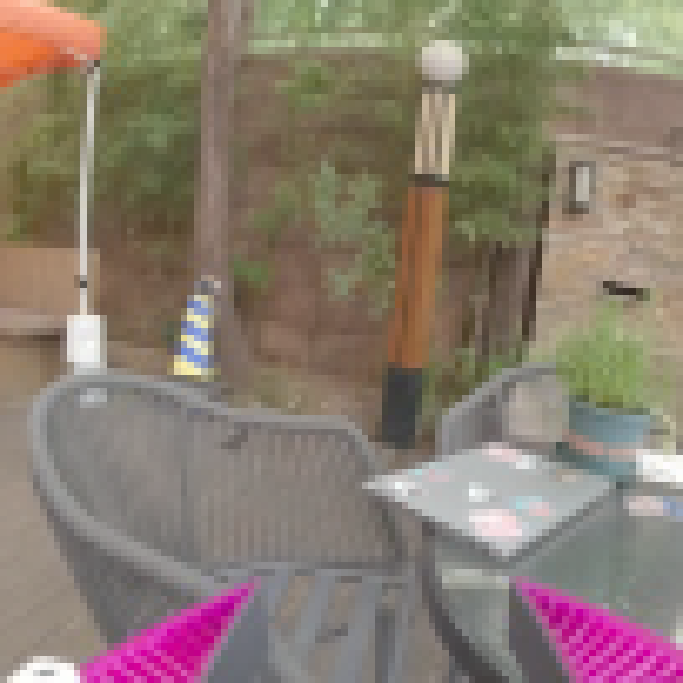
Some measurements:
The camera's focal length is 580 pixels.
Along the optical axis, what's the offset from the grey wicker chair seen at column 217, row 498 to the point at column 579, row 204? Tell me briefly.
Around 7.5 feet deeper.
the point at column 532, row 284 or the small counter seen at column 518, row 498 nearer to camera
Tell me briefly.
Closer: the small counter seen at column 518, row 498
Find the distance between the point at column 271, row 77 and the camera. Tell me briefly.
10.9 feet, roughly.
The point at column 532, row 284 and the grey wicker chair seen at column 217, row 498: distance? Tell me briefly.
9.6 feet or so.
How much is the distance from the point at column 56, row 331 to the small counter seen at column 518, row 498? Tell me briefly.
~9.7 feet
